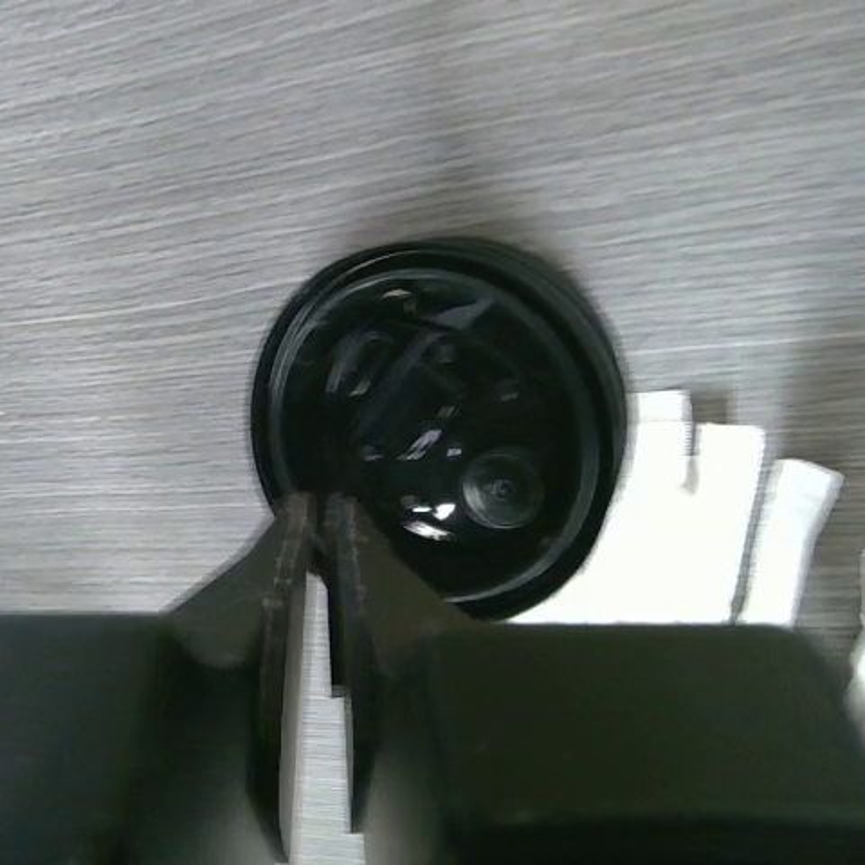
The black lid within 7cm of the fingers' ends? Format: JSON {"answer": true}
